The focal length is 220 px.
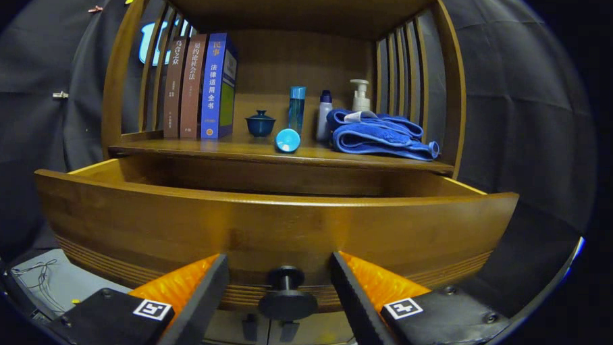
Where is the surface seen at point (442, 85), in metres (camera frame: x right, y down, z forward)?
(0.616, -0.428, 0.769)

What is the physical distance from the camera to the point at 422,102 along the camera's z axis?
368 millimetres

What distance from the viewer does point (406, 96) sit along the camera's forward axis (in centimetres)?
44.6

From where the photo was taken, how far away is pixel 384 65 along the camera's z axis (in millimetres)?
537

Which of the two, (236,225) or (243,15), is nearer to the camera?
(236,225)

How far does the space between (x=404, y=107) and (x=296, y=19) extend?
0.37 m

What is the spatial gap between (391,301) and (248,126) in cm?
46.7

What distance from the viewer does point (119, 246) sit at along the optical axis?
12.3 centimetres

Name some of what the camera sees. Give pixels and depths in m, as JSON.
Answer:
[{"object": "wooden drawer", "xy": [275, 234], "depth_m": 0.136}, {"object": "folded blue towel", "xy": [381, 136], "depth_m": 0.321}, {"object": "dark round knob", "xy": [287, 296], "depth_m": 0.107}, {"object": "tall blue bottle", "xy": [296, 107], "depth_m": 0.484}, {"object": "small dark blue lidded cup", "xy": [260, 123], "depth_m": 0.467}, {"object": "blue cap", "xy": [326, 96], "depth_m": 0.490}]

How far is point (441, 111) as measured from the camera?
2.593 feet

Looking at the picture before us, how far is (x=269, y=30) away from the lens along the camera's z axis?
0.50m

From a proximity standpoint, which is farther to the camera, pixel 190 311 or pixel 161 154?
pixel 161 154

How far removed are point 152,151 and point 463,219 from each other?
1.186 ft

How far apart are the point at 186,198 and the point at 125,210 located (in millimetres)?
57

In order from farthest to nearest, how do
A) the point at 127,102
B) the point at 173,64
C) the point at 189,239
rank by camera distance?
the point at 127,102
the point at 173,64
the point at 189,239

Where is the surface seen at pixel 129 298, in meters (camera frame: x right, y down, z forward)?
(-0.073, 0.064, 0.056)

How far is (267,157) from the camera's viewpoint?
259mm

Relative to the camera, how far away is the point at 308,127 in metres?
0.59
